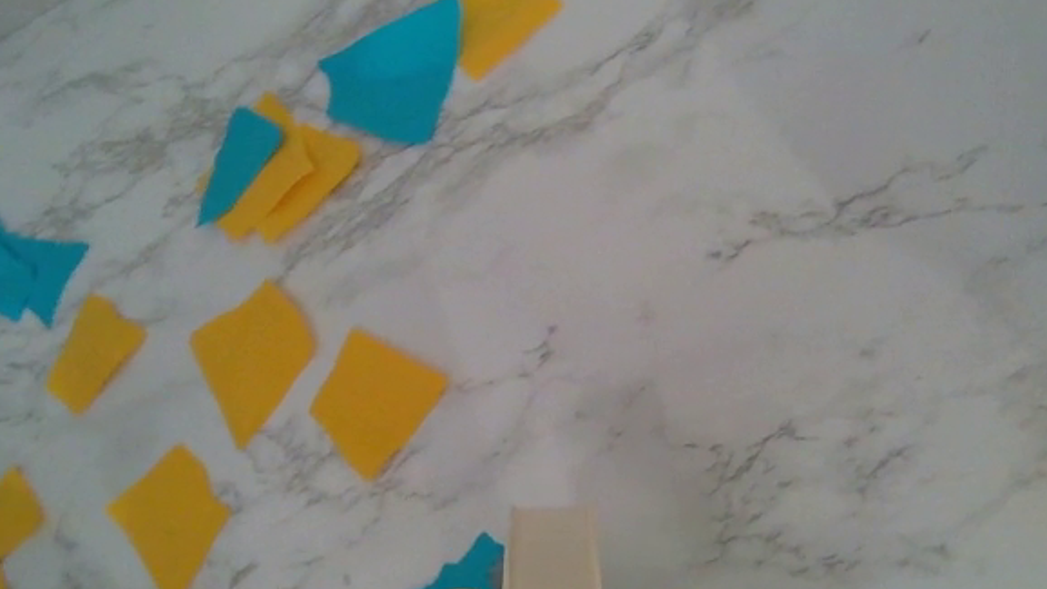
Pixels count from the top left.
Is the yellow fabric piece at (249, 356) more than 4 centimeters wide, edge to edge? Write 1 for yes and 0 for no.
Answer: 1
